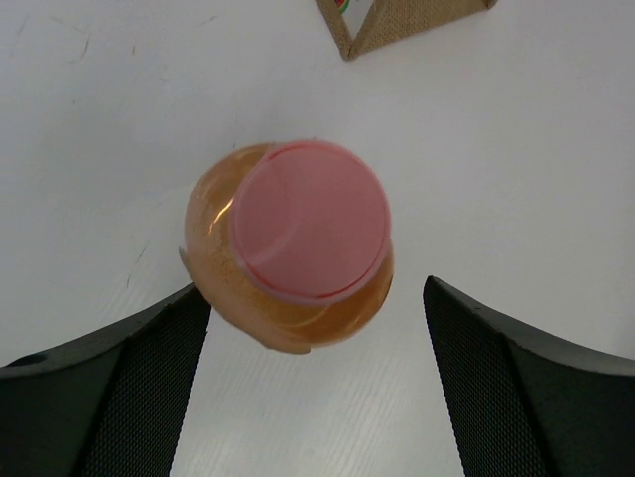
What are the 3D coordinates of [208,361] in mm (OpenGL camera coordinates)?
(-74, -79, -257)

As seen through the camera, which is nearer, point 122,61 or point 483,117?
point 122,61

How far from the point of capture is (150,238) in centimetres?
25.9

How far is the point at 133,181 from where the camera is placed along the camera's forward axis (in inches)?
10.29

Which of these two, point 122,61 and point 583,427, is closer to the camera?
point 583,427

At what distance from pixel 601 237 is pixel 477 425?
0.951ft

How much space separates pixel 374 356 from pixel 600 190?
23.5 centimetres

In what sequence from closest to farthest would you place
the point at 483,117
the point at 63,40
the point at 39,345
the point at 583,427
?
the point at 583,427 < the point at 39,345 < the point at 63,40 < the point at 483,117

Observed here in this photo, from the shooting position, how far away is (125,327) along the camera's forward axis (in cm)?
9.8

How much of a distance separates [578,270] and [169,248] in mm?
313

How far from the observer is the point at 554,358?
0.074 meters

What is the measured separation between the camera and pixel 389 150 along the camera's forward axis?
29.3cm

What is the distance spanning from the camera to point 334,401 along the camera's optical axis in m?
0.267

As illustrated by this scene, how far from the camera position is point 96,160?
259mm

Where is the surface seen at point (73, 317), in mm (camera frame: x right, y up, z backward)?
(-159, -49, -247)

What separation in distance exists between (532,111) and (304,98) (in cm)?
18.9

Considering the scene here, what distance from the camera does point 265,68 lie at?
28.5 centimetres
